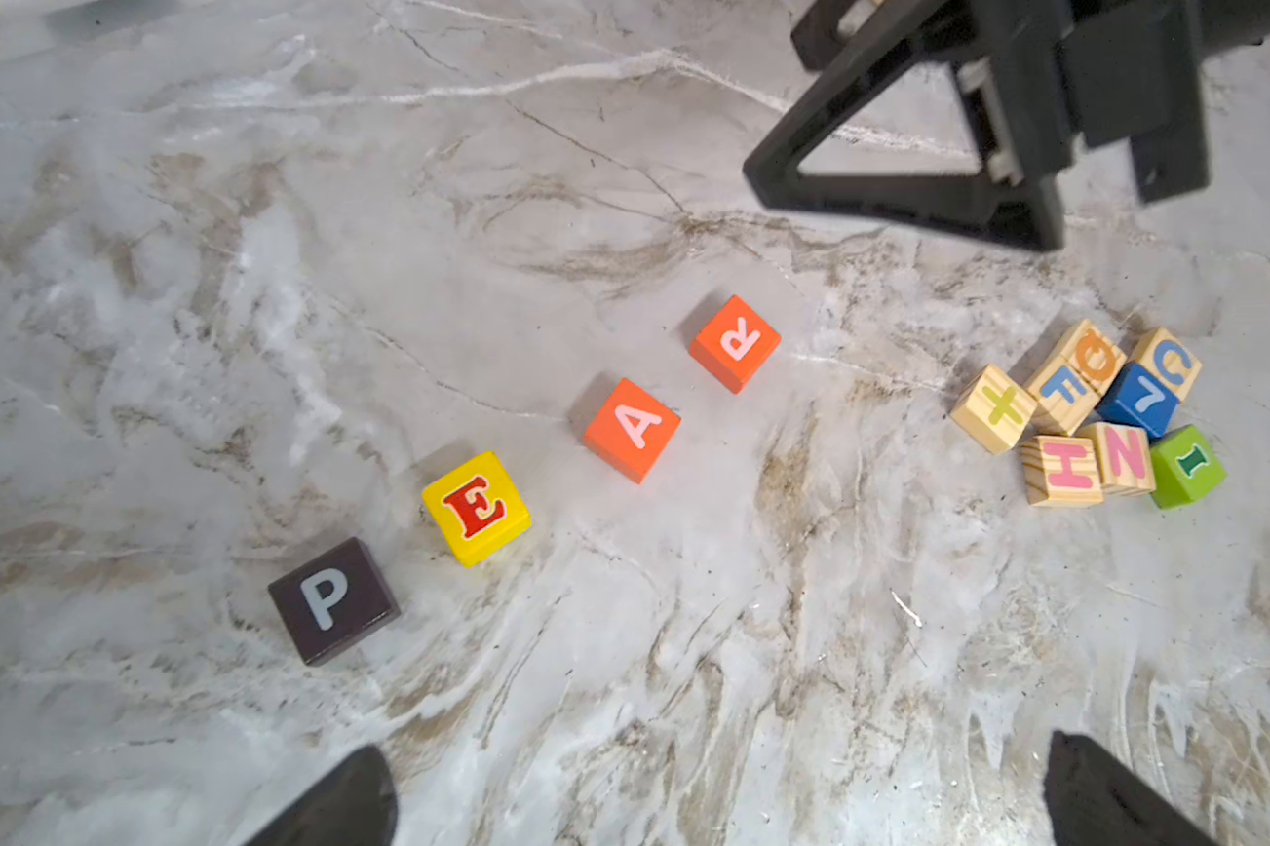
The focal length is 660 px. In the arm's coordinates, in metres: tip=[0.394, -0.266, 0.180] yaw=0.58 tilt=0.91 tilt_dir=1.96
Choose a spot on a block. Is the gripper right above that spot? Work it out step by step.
Block: at (630, 431)
Going straight down, the gripper lands at: (622, 738)
Gap right in the picture ≈ -0.005 m
Gap up in the picture ≈ 0.105 m
Picture right, in the arm's axes = (cos(yaw), sin(yaw)) = (cos(0.58), sin(0.58)) = (0.836, 0.548)
Picture up, in the arm's axes = (-sin(yaw), cos(yaw)) = (-0.548, 0.836)
Move = gap right · picture right + gap up · picture up = -0.005 · (0.836, 0.548) + 0.105 · (-0.548, 0.836) = (-0.062, 0.085) m
Goal = tip + move = (0.394, -0.266) + (-0.062, 0.085) = (0.332, -0.181) m
Distance to move = √((-0.062)² + 0.085²) = 0.105 m
Lined up (within 0.02 m)? 0.105 ≥ 0.02, so no
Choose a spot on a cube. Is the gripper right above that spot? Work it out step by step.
Cube: at (1188, 471)
Going straight down, the gripper lands at: (622, 738)
Gap right in the picture ≈ 0.267 m
Gap up in the picture ≈ 0.108 m
Picture right, in the arm's axes = (cos(yaw), sin(yaw)) = (cos(0.58), sin(0.58)) = (0.836, 0.548)
Picture up, in the arm's axes = (-sin(yaw), cos(yaw)) = (-0.548, 0.836)
Move = gap right · picture right + gap up · picture up = 0.267 · (0.836, 0.548) + 0.108 · (-0.548, 0.836) = (0.164, 0.237) m
Goal = tip + move = (0.394, -0.266) + (0.164, 0.237) = (0.558, -0.029) m
Distance to move = √(0.164² + 0.237²) = 0.288 m
Lined up (within 0.02 m)? 0.288 ≥ 0.02, so no
